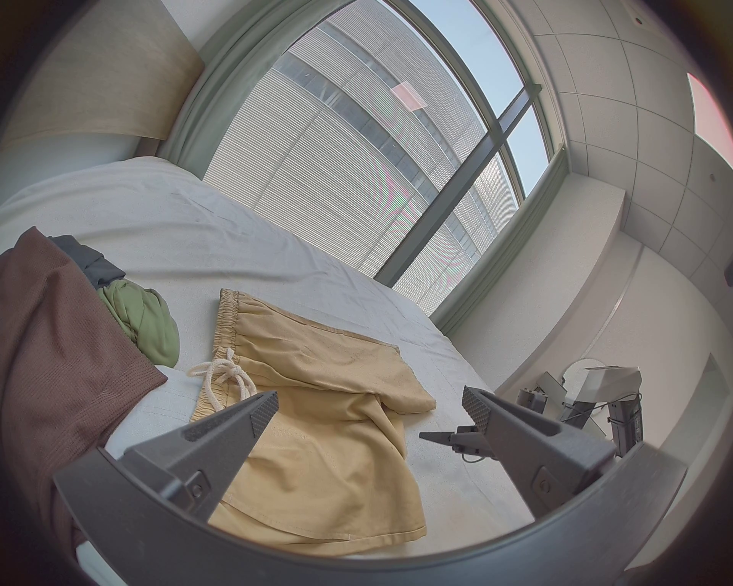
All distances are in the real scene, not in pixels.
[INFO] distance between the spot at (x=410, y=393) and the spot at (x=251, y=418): 395 millimetres
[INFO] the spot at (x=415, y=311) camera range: 1368 millimetres
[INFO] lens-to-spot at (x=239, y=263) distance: 414 millimetres
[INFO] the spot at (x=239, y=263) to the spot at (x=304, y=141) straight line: 888 millimetres
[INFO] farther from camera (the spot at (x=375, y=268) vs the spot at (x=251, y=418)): The spot at (x=375, y=268)
